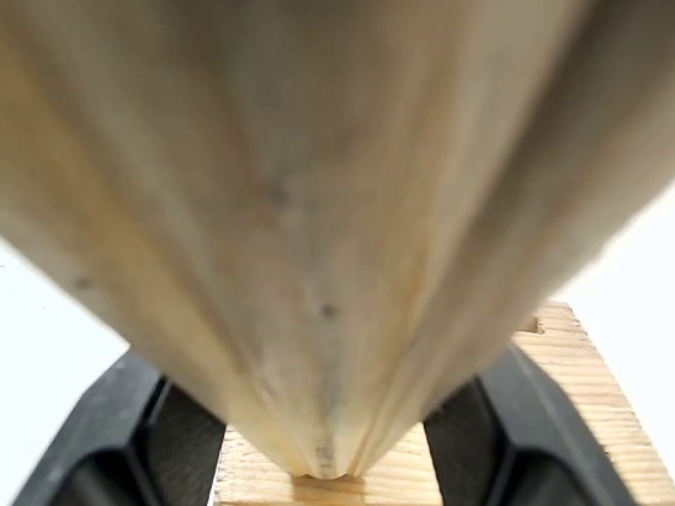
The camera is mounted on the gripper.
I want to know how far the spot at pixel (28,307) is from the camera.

23.6 centimetres

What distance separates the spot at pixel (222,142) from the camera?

3.6 centimetres

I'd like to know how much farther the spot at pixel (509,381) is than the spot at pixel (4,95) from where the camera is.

2.9 centimetres

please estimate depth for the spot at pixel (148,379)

6.3 centimetres

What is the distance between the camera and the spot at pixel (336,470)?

9.2 centimetres

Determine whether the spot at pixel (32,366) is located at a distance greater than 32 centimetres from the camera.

No

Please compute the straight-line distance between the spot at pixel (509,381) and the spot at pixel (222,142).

5.7 centimetres

